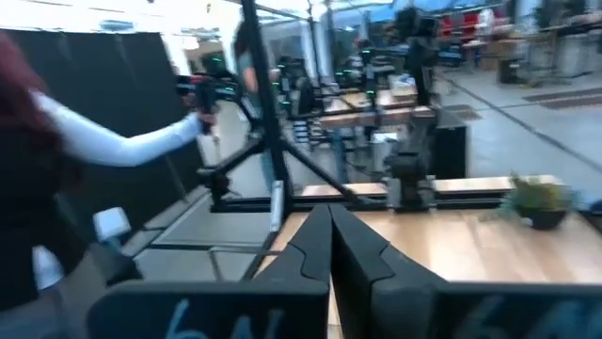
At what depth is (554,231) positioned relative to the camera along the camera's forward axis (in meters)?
0.66

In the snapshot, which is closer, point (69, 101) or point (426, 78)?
point (426, 78)

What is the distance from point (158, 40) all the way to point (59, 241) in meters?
3.03

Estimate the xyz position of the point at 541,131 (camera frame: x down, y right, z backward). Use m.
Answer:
(-0.427, 2.772, -3.485)

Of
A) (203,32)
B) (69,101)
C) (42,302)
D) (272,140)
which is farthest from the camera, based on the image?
(203,32)

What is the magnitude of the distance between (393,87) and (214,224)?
195.5 cm

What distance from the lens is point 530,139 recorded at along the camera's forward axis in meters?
3.30

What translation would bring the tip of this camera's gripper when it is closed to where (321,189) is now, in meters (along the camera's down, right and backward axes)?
(0.052, 0.059, -0.915)

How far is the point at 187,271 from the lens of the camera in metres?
2.17

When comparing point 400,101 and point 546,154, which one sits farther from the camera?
point 546,154

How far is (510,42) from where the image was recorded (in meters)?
5.50

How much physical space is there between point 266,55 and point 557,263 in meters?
0.81

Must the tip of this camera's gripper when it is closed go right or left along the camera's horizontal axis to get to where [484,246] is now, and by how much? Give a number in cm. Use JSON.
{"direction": "right", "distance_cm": 38.9}

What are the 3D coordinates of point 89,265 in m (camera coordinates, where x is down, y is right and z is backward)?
(0.229, -0.500, -0.721)

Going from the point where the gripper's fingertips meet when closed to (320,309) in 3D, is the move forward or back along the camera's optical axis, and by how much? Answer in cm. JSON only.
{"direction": "back", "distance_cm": 7.2}

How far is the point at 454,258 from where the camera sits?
640 mm

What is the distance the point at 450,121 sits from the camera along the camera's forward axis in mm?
2549

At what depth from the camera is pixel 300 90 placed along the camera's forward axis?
90.38 inches

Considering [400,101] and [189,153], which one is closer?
[400,101]

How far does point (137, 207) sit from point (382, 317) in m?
3.17

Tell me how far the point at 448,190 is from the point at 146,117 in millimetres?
2841

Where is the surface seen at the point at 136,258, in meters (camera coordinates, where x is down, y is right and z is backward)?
(0.728, -1.324, -2.466)

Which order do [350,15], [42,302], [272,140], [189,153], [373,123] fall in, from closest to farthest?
1. [42,302]
2. [272,140]
3. [373,123]
4. [189,153]
5. [350,15]

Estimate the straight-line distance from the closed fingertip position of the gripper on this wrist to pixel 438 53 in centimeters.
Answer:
70.7

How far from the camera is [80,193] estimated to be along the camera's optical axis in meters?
2.32

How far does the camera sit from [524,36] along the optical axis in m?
5.40

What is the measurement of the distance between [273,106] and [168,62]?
287.1 cm
